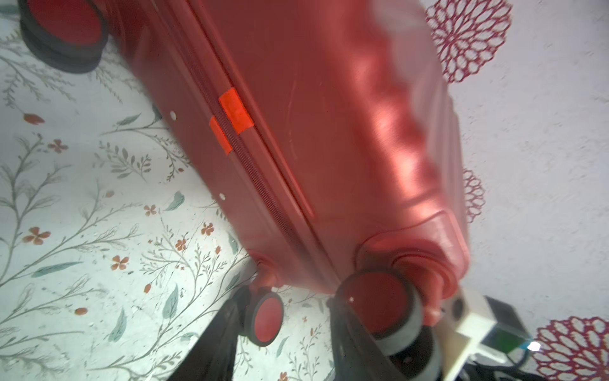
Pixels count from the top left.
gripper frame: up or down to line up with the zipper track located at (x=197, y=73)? To aim directly at the zipper track located at (x=197, y=73), the end effector must shift, in its own frame, up.
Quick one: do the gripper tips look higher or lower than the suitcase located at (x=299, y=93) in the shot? The gripper tips are lower in the shot.
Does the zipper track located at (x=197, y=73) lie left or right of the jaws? I'm going with left.
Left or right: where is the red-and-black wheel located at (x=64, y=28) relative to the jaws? Pretty sure it's left.
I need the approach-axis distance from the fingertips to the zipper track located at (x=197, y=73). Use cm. Around 12.4 centimeters to go.
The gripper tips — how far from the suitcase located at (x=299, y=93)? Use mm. My estimate: 116 millimeters.
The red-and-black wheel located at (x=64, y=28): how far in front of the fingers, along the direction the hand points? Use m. Something like 0.149 meters.
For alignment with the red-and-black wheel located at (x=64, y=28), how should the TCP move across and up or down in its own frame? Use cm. The gripper should go 18.5 centimeters to the left and 12.0 centimeters up.
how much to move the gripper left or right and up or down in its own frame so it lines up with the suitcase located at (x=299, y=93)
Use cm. The sideways and vertical offset from the gripper's axis to the suitcase located at (x=299, y=93) is 0.6 centimeters to the right and 7.8 centimeters up.
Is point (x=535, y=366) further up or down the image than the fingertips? Point (x=535, y=366) is further down in the image.
